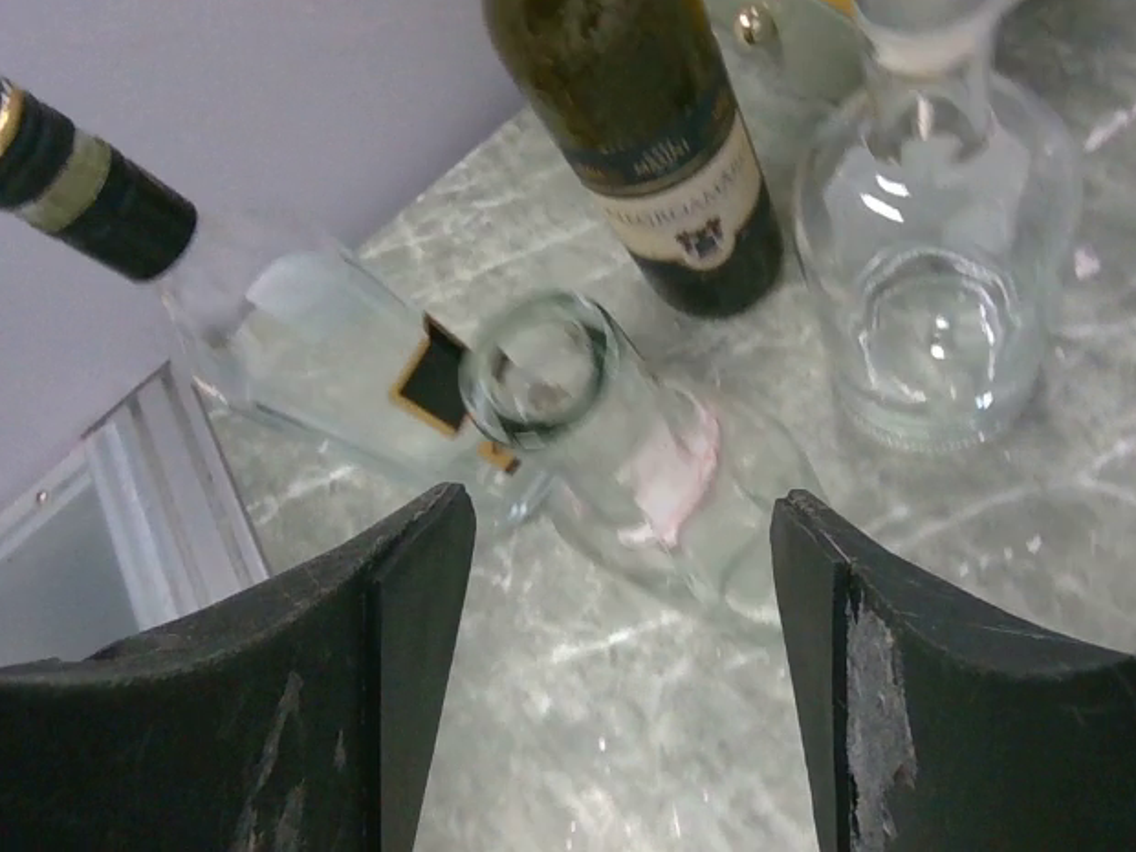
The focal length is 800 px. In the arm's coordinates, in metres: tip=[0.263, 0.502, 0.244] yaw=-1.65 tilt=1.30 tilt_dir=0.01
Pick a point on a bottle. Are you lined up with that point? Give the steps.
Bottle: at (601, 35)
Spot straight below the gripper: (809, 650)
Offset right in the image: about -0.024 m
Offset up in the image: about 0.172 m
Image right, in the arm's axes = (cos(yaw), sin(yaw)) = (cos(-1.65), sin(-1.65)) = (-0.079, -0.997)
Image up, in the arm's axes = (-sin(yaw), cos(yaw)) = (0.997, -0.079)
Move = offset right * image right + offset up * image up = -0.024 * (-0.079, -0.997) + 0.172 * (0.997, -0.079) = (0.173, 0.010) m
Goal = tip + move = (0.263, 0.502) + (0.173, 0.010) = (0.436, 0.512) m
Length of the move = sqrt(0.173^2 + 0.010^2) = 0.173 m
Lined up (within 0.02 m)? 0.173 >= 0.02, so no
